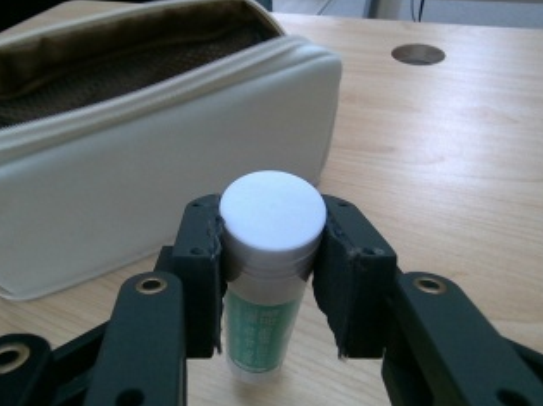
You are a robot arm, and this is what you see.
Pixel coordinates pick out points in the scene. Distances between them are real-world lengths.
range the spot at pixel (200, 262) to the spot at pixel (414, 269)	16.4 cm.
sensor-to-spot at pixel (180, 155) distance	16.6 cm.
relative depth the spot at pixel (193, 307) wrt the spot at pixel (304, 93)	-10.6 cm.
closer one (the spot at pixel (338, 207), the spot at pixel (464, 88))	The spot at pixel (338, 207).
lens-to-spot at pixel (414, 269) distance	20.8 cm.
